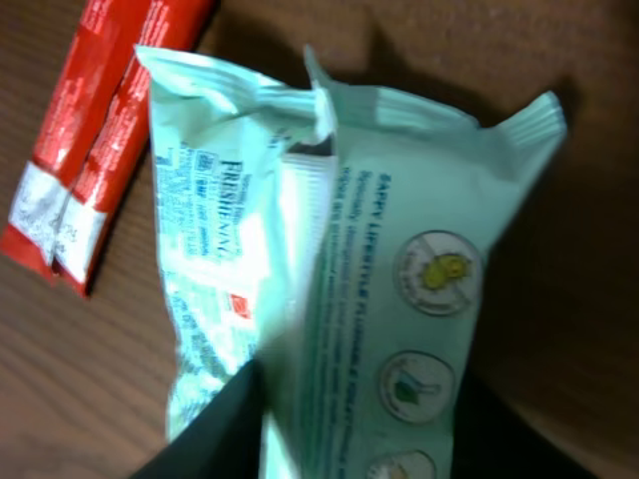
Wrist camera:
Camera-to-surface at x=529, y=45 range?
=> The depth of the surface at x=529, y=45 is 8.3 cm.
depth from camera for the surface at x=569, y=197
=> Seen from the camera, the surface at x=569, y=197 lies at a depth of 8.4 cm.
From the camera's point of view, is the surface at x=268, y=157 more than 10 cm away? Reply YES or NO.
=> NO
